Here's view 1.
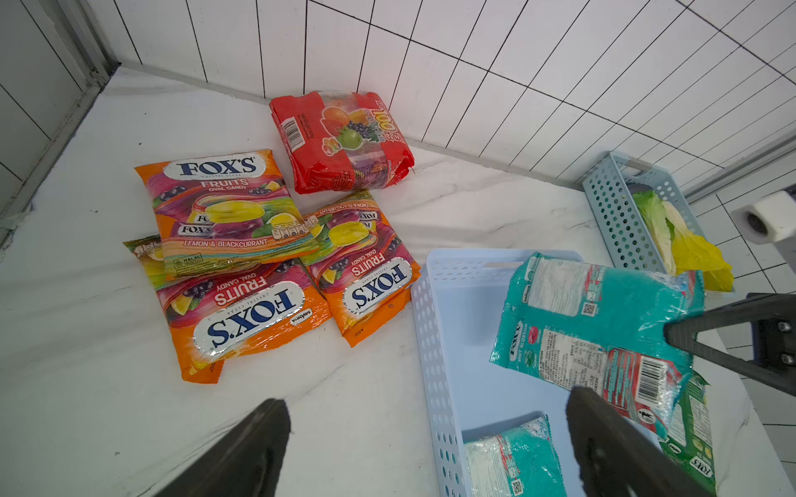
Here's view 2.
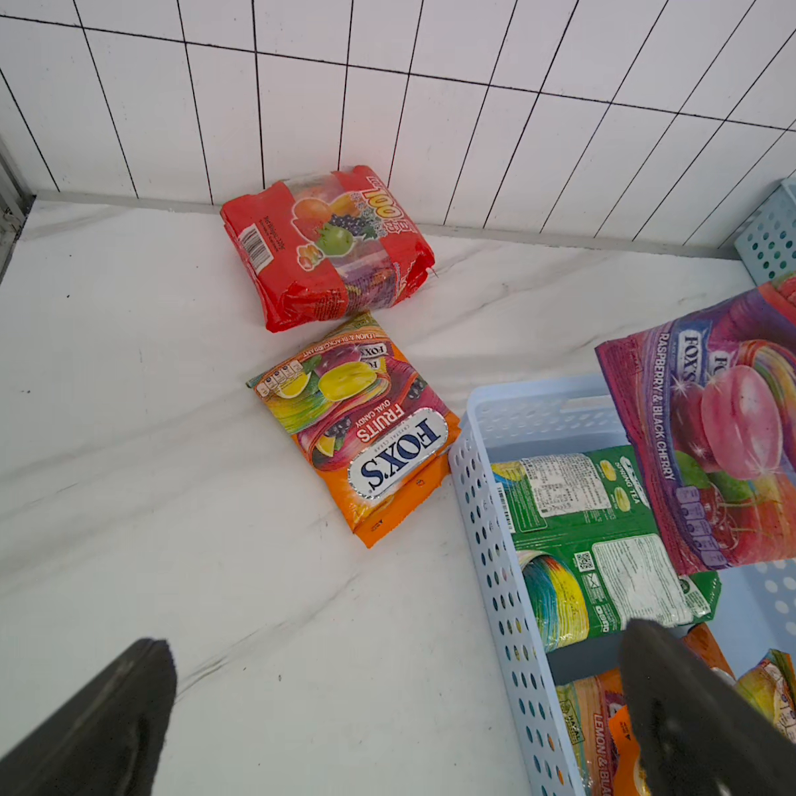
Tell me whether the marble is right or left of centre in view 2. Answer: left
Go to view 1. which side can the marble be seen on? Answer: left
